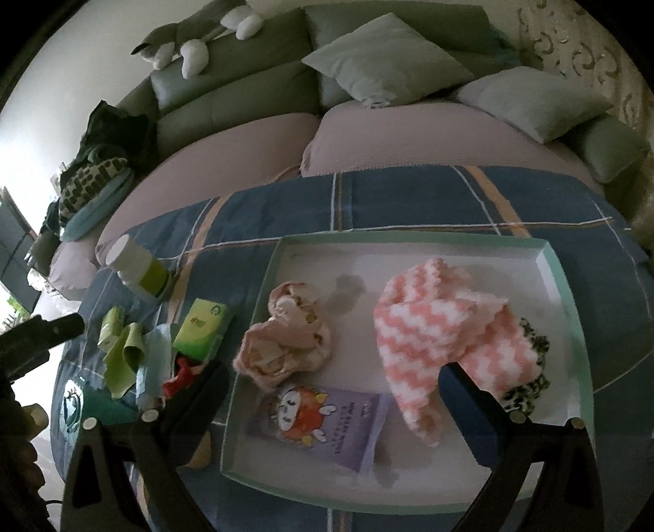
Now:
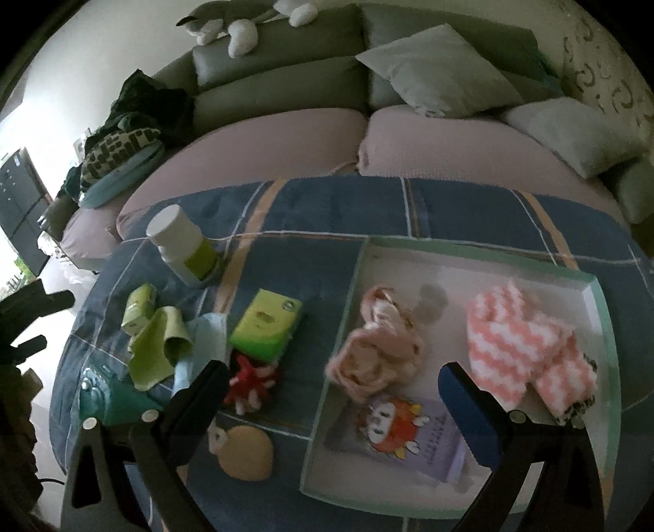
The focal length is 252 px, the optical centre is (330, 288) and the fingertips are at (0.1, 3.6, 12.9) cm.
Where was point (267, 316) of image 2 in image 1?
[199, 321]
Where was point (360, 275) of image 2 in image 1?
[273, 275]
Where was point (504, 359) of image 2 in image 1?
[411, 343]
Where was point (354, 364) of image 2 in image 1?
[259, 356]
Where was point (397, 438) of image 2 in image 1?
[303, 425]
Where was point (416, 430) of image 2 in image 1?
[322, 418]
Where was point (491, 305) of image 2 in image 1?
[400, 287]
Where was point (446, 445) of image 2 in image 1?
[355, 434]
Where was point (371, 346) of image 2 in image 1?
[268, 338]
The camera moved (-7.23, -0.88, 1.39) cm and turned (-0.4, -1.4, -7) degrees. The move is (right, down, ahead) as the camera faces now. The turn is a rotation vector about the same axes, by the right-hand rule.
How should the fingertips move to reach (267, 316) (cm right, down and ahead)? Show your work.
Match in image 1: (199, 321)
Lens distortion: too large to triangulate
Depth ≈ 21.3 cm
Right of the camera ≈ -5.5 cm
Down from the camera ≈ 2.4 cm
Offset = (right, down, depth) - fingertips = (-5.5, 2.4, 21.3) - (0.1, 3.6, 12.9) = (-5.6, -1.2, 8.4) cm
If I closed now, would that point be between the fingertips? no
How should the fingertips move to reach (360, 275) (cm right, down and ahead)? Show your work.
Match in image 1: (273, 275)
Lens distortion: small
With the camera's turn undone = (273, 275) rotated by (0.4, 1.4, 7) degrees = (281, 267)
Parallax in x = 281 - 360 = -79 px
Pixels from centre = 281 - 330 = -49 px
Depth = (focal length * move right - pixels from centre * move ahead) / parallax = (252 * (-7.23) - (-49) * 1.39) / (-79) = (-1821.96 - (-68.11)) / (-79) = -1753.85 / (-79) = 22.2 cm
Right of the camera = (x - centre x) * depth / focal length = (360 - 330) * 22.2 / 252 = 2.6 cm
Down from the camera = (y - centre y) * depth / focal length = (275 - 288) * 22.2 / 252 = -1.1 cm
Offset = (right, down, depth) - fingertips = (2.6, -1.1, 22.2) - (0.1, 3.6, 12.9) = (2.5, -4.7, 9.3) cm
If I closed now, would that point be between the fingertips? no
